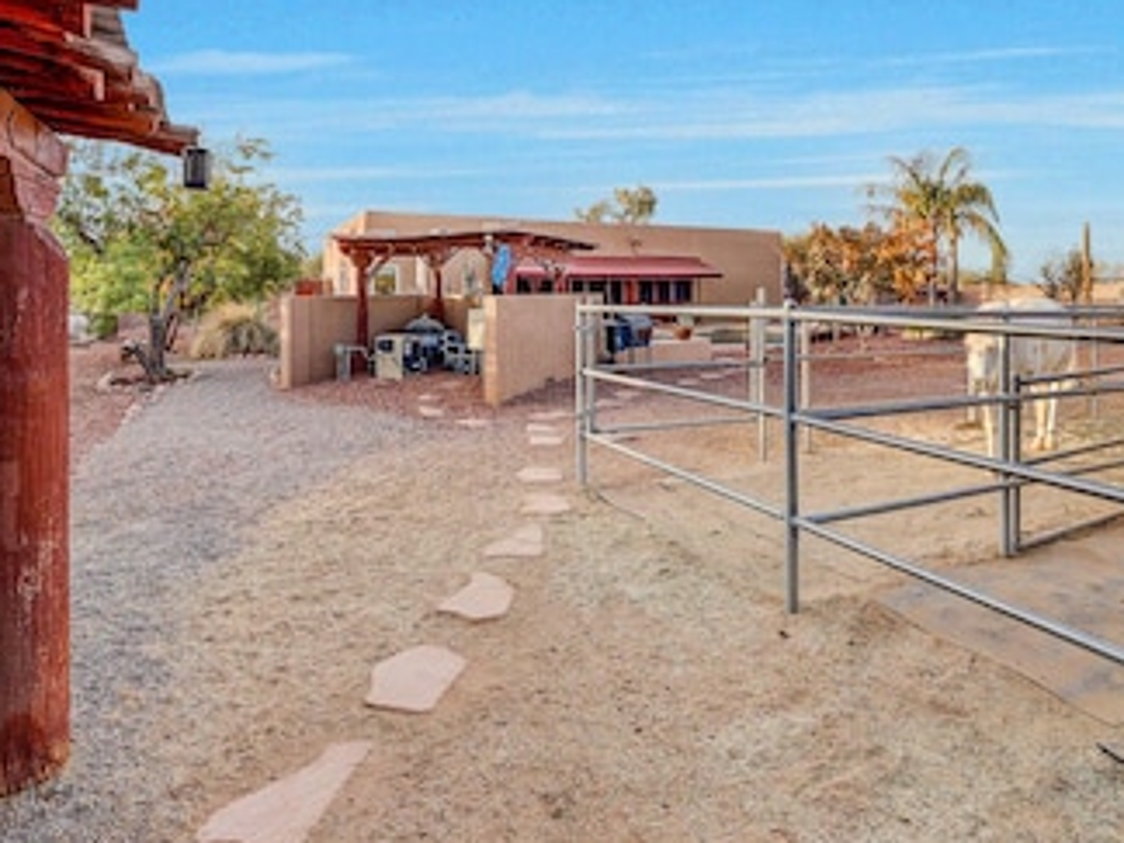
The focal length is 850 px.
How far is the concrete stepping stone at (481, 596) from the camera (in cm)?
353.1
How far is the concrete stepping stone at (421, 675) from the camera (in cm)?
283.0
